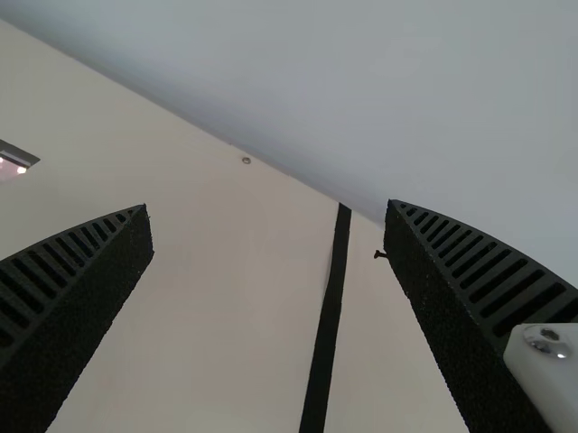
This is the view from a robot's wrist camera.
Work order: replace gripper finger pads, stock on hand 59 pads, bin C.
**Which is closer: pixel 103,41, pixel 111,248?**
Pixel 111,248 is nearer.

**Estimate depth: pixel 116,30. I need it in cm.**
53.0 centimeters or so.

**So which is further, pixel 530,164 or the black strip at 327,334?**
That's pixel 530,164.

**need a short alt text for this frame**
Open black ribbed gripper facing a pale surface

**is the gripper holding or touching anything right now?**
No, the jaws are open and nothing is between them in their grip.

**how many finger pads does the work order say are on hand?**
The work order lists 59 pads on hand.

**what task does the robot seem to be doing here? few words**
Unclear, possibly approaching a black strip

